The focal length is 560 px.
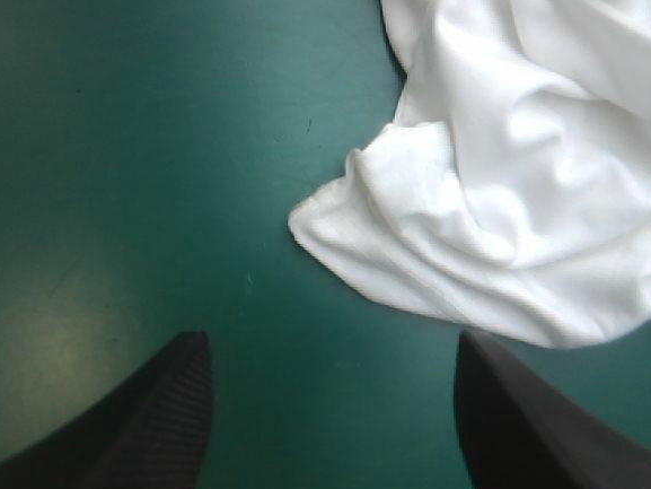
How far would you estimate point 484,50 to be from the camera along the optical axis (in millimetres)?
213

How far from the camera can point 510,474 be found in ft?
0.297

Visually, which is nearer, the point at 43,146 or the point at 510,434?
the point at 510,434

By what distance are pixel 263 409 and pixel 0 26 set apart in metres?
0.186

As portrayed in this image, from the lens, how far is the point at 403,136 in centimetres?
22.0

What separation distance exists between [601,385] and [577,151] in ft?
0.316

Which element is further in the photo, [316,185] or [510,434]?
[316,185]

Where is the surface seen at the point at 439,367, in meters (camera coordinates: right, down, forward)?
(0.046, 0.050, 0.227)

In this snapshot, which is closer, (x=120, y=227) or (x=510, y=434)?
(x=510, y=434)

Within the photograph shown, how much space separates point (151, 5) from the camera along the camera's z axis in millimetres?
231

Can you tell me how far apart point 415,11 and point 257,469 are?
0.194 meters

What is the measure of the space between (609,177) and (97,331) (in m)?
0.212

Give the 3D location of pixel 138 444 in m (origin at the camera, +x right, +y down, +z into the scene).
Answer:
(-0.026, 0.028, 0.080)

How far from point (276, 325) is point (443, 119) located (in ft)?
0.346

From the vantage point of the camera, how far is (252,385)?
0.223 m

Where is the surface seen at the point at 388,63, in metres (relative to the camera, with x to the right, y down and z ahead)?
(0.027, -0.076, 0.233)

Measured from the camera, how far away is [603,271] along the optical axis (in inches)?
8.33

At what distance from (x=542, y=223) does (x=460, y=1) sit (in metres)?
0.093

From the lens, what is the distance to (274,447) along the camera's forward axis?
0.222 meters

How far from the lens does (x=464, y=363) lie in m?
0.113

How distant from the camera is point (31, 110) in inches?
8.85
